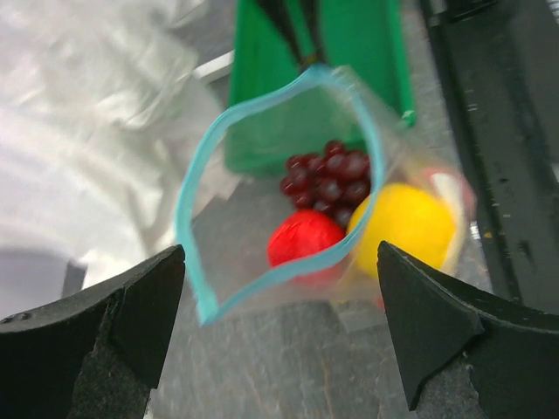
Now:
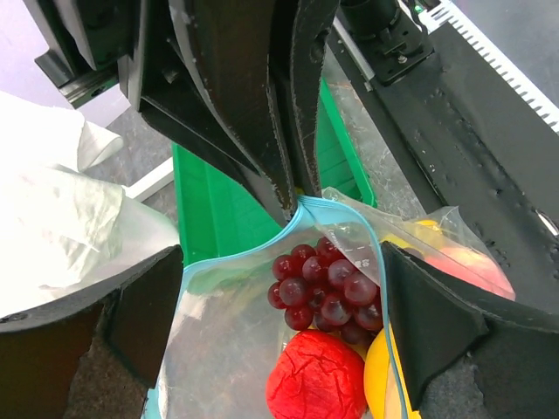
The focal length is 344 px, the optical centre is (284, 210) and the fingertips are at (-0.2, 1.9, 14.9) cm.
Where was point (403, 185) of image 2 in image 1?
[440, 118]
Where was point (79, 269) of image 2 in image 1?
[147, 117]
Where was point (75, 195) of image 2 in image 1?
[160, 46]
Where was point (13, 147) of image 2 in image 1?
out of view
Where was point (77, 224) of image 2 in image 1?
[158, 71]
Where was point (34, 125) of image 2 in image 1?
out of view
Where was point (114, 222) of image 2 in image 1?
[185, 83]
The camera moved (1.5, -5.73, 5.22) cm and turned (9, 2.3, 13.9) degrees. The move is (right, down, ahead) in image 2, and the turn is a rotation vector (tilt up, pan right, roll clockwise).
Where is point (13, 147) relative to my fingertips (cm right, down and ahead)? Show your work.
Same point in image 1: out of view, so can't triangulate
Depth by eye ~ 24.5 cm
Right of the camera ~ -19.6 cm
Down from the camera ~ -4.6 cm
Offset = (right, down, depth) - fingertips = (-19.6, -4.6, 24.5) - (-0.2, 1.9, 14.9) = (-19.4, -6.5, 9.6) cm
Between the fingers? no
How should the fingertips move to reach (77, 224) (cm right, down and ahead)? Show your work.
Same point in image 1: (158, 71)
Lens distortion: small
Corrected for the turn = (158, 71) rotated by (-9, -2.3, -13.9) degrees = (125, 163)
Disparity in y = 163 - 224 = -61 px
Pixels from centre = 163 - 210 = -47 px
Depth = (focal length * move down - pixels from centre * move ahead) / disparity = (344 * (-5.73) - (-47) * 5.22) / (-61) = (-1971.12 - (-245.34)) / (-61) = -1725.78 / (-61) = 28.3 cm
Right of the camera ~ -17.3 cm
Down from the camera ~ 1.2 cm
Offset = (right, down, depth) - fingertips = (-17.3, 1.2, 28.3) - (-0.2, 1.9, 14.9) = (-17.1, -0.7, 13.4) cm
Between the fingers? no
